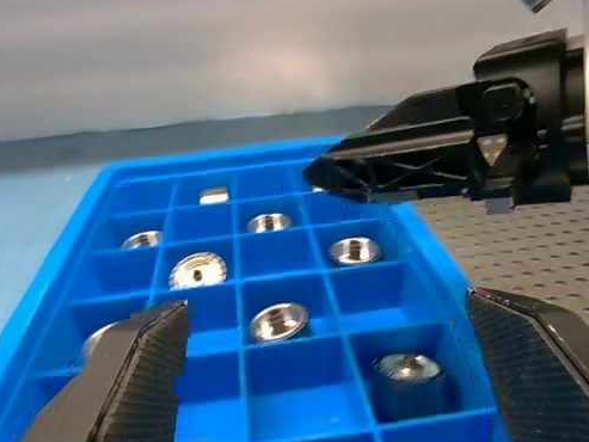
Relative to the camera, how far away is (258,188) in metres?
0.455

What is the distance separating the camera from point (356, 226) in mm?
351

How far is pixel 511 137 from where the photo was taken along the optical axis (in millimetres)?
170

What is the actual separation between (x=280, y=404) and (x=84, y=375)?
0.198 metres

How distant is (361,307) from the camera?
314 mm

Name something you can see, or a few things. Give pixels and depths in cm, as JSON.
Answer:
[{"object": "metal rollers", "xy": [278, 321], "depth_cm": 28.9}]

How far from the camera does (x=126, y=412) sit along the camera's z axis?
0.068m

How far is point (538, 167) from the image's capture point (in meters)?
0.170

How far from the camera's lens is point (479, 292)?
0.103m

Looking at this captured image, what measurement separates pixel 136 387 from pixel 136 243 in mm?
329

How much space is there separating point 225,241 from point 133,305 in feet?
0.275

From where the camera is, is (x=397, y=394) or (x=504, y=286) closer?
(x=397, y=394)

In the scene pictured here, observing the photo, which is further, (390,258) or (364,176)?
(390,258)

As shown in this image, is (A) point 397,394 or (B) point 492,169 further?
(A) point 397,394

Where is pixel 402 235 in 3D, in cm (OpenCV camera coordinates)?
(7.0, 1.0, 30.9)

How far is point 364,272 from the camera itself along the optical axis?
12.07 inches

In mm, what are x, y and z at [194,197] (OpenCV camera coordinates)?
(-96, -22, 451)
